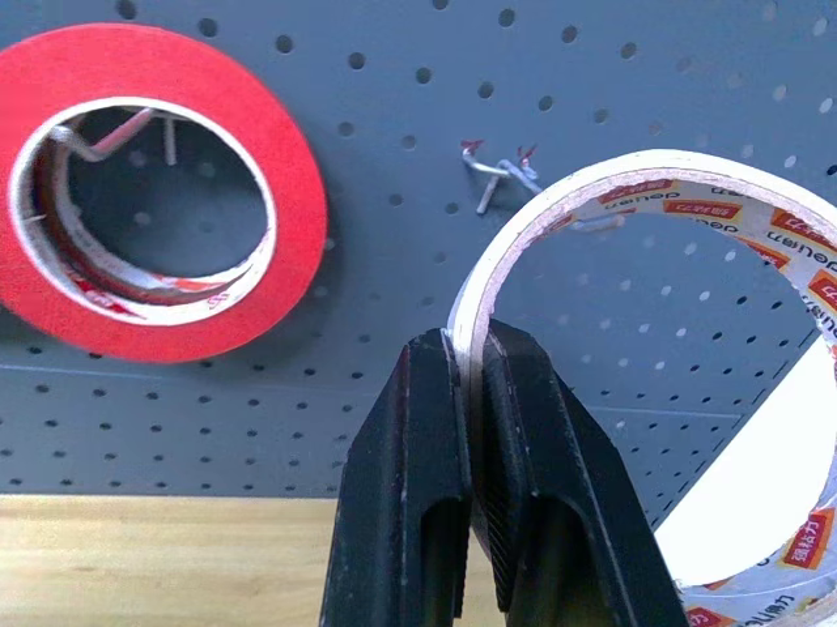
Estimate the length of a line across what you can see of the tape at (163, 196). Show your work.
Actual size ~ 12.2 cm
Edge pixels: (163, 30), (163, 361)
Apparent size = 361 - 30 = 331 px
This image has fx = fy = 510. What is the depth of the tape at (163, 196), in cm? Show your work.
Depth = focal length * actual size / apparent size = 510 * 12.2 / 331 = 18.8 cm
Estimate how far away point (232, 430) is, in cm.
29.5
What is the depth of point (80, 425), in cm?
28.0
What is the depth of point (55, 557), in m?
0.267
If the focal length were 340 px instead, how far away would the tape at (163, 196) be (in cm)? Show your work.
Depth = focal length * actual size / apparent size = 340 * 12.2 / 331 = 12.5 cm
